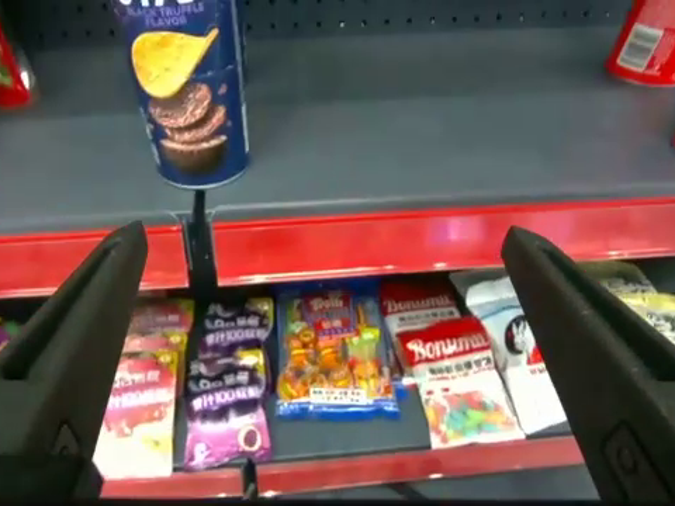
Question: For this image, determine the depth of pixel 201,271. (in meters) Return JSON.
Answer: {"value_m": 0.294}

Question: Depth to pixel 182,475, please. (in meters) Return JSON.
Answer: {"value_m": 0.565}

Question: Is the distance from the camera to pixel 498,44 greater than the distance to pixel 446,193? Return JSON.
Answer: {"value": true}

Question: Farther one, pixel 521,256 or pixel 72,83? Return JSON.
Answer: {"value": "pixel 72,83"}

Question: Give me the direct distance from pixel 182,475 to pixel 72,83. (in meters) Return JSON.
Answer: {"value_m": 0.470}

